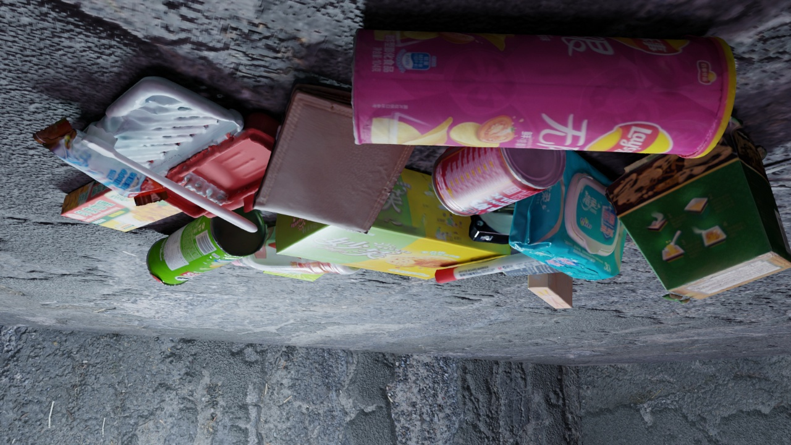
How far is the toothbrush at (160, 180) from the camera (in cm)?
49.9
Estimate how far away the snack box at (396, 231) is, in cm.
61.4
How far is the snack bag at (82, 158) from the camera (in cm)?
47.8
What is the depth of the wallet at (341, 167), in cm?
44.1
